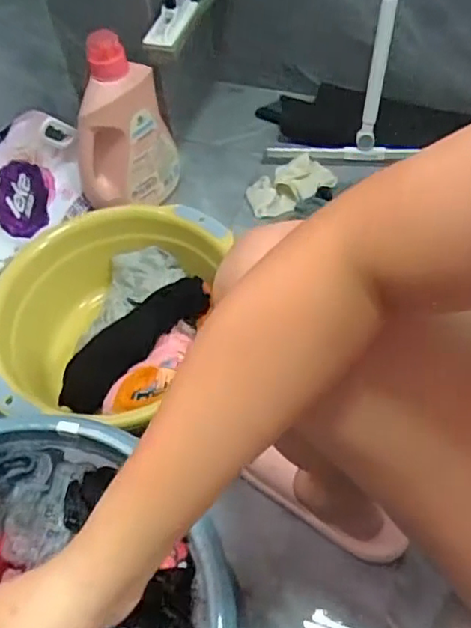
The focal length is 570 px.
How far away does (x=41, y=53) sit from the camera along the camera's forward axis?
3.915 feet

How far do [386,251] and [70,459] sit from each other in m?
0.504

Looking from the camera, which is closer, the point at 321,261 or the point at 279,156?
the point at 321,261

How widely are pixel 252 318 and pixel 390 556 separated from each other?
20.17 inches

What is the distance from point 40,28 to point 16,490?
918 millimetres

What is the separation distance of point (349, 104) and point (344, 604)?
102.9 centimetres

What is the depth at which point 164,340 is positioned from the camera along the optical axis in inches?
33.42

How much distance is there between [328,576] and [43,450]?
0.375m

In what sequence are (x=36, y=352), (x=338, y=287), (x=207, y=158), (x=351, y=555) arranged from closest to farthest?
1. (x=338, y=287)
2. (x=351, y=555)
3. (x=36, y=352)
4. (x=207, y=158)

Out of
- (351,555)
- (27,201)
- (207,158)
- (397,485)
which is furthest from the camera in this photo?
(207,158)

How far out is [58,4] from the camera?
1.100 meters

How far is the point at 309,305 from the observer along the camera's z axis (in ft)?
1.020

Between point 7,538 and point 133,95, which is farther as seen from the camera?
point 133,95

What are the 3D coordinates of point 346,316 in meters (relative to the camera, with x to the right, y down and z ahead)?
(0.061, 0.001, 0.311)

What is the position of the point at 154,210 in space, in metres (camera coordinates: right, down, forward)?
(-0.128, -0.166, 0.915)

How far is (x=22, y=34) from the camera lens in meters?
1.145

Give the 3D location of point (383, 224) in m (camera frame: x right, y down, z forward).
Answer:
(0.077, -0.047, 0.293)

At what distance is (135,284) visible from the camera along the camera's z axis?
95.4 cm

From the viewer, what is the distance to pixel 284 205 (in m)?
1.098

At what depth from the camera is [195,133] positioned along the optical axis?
1.267 meters

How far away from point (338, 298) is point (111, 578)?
7.63 inches

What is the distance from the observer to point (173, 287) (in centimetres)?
88.8

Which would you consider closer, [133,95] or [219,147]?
[133,95]
